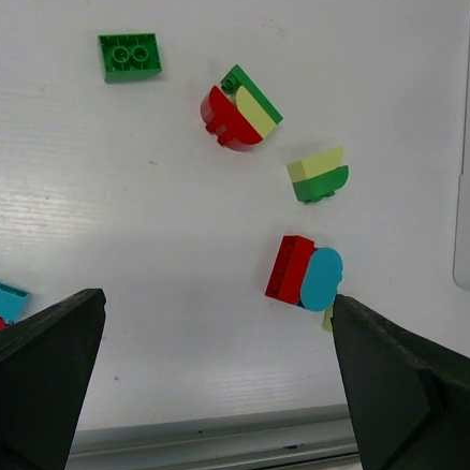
Forward distance along the gripper's axis, fingertips to the green lego at pixel (129, 55) (inches)?
=> 10.8
Which way is the green lego at pixel (129, 55) from the fingertips, left or right, and how far (inches)? Count right as positive.
=> -3.3
